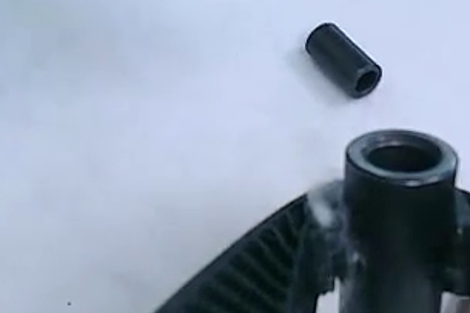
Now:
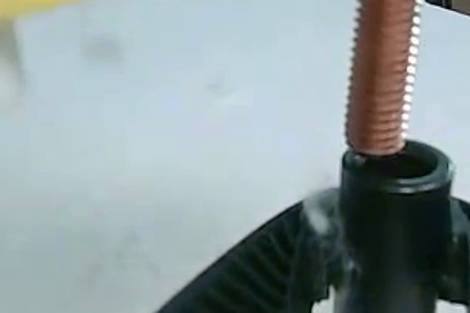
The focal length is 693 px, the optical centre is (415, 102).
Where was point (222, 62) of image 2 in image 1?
out of view
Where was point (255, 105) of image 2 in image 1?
out of view
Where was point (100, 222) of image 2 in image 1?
out of view
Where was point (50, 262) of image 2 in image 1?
out of view
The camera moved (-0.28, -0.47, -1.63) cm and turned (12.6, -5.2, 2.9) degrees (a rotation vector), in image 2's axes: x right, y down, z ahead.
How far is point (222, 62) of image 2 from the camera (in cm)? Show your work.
Same point in image 1: out of view, so can't triangulate
Depth: about 43.8 cm
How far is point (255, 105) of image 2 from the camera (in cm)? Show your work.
Same point in image 1: out of view, so can't triangulate
Depth: about 39.6 cm
